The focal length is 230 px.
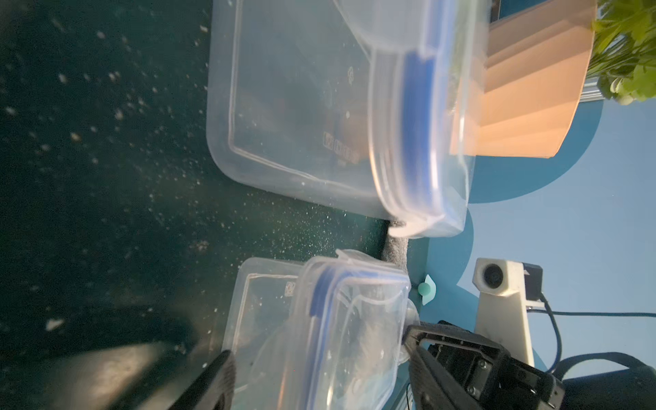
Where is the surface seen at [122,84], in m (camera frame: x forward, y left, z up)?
(0.068, 0.060, 0.037)

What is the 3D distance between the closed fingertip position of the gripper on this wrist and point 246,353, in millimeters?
47

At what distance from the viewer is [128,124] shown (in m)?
0.070

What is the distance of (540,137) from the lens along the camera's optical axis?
0.304 metres

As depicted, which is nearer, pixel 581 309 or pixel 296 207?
pixel 296 207

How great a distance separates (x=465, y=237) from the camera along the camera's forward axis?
61.0 cm

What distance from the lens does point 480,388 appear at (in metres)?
0.175

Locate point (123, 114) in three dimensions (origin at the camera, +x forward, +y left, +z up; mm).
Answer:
(69, 61, 29)

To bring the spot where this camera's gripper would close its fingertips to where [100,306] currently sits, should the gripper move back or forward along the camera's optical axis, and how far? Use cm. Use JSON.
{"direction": "back", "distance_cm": 2.6}

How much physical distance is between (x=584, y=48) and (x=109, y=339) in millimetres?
442

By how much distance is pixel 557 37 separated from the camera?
0.260 m

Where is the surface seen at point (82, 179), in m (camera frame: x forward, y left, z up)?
(0.063, 0.067, 0.010)

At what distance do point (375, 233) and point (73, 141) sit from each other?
0.239m

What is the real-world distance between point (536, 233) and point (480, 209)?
12.3cm

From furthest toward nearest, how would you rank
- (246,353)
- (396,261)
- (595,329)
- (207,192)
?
(595,329) → (396,261) → (246,353) → (207,192)

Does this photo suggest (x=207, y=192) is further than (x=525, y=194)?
No

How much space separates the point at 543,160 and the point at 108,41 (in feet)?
2.527

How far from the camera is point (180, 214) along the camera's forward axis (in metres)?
0.085

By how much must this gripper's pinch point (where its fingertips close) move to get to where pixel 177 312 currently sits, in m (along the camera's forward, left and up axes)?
(-0.007, 0.057, 0.017)

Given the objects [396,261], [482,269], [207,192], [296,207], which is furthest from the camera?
[396,261]

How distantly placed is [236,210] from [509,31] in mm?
401

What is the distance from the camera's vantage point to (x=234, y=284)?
10.8 centimetres

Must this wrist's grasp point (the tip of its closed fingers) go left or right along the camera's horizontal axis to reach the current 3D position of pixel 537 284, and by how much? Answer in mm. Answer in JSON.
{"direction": "right", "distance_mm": 184}

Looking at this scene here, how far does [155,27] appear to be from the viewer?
7.3 cm

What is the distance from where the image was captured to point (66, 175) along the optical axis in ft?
0.198

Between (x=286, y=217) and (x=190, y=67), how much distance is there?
0.252ft
